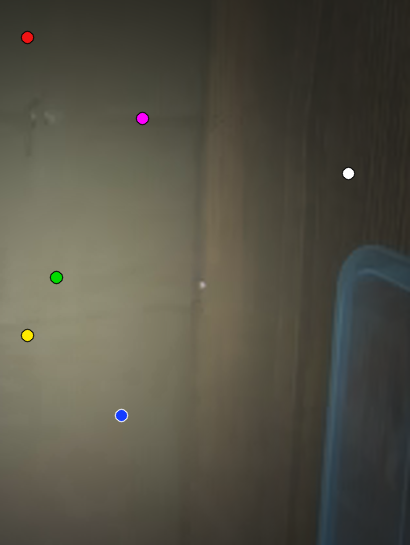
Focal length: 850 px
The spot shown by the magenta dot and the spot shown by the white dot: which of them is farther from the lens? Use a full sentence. In this photo, of the spot shown by the magenta dot and the spot shown by the white dot, the more distant one is the spot shown by the magenta dot.
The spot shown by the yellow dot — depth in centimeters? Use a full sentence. The range from the camera to the spot shown by the yellow dot is 63.7 centimetres.
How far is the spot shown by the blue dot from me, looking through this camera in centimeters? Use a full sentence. From where the picture was taken, the spot shown by the blue dot is about 69.1 centimetres away.
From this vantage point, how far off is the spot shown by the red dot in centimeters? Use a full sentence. The distance between the lens and the spot shown by the red dot is 56.4 centimetres.
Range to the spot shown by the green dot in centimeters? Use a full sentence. The distance between the camera and the spot shown by the green dot comes out to 63.2 centimetres.
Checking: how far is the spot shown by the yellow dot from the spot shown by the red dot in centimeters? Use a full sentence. The spot shown by the yellow dot and the spot shown by the red dot sit about 21.3 centimetres from each other.
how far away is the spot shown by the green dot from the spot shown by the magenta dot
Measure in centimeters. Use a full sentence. In the real scene, the spot shown by the magenta dot and the spot shown by the green dot are separated by 13.0 centimetres, point to point.
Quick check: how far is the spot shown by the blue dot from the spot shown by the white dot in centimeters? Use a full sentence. The Euclidean distance from the spot shown by the blue dot to the spot shown by the white dot measures 31.1 centimetres.
